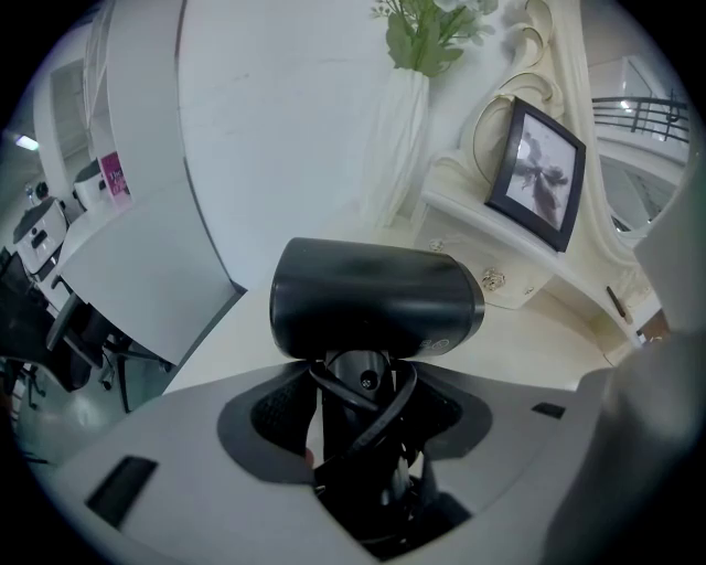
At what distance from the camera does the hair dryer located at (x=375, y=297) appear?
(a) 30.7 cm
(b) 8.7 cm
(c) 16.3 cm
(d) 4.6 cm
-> (b)
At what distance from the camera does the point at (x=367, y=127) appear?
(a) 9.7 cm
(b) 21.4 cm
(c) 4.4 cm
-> (b)
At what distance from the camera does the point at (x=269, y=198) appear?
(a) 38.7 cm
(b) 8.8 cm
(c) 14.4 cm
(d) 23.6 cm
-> (a)
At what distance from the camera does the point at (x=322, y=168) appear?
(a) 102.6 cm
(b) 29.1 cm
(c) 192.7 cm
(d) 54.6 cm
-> (b)
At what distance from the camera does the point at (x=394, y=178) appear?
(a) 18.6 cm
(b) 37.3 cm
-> (a)
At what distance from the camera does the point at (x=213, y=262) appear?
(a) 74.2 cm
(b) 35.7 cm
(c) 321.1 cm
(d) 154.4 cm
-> (a)
